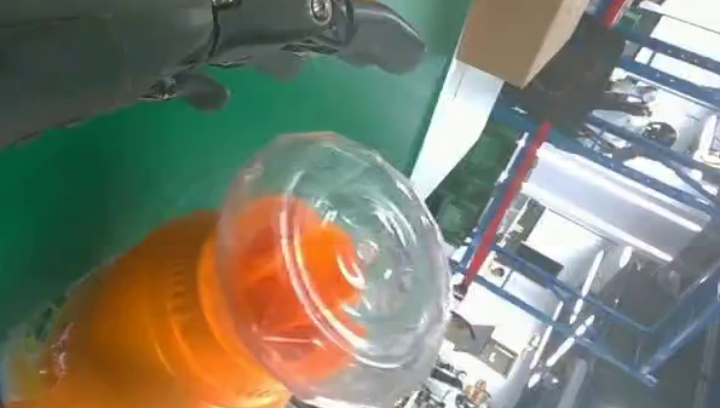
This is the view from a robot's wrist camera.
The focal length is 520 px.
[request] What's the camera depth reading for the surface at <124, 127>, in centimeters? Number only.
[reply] 29.8
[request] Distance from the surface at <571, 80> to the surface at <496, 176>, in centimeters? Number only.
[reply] 91.1
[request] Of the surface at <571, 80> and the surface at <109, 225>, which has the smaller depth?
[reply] surface at <109, 225>
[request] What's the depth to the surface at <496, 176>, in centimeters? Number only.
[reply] 265.0
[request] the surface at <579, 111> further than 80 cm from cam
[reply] yes
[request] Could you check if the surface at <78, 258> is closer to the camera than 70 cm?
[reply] yes
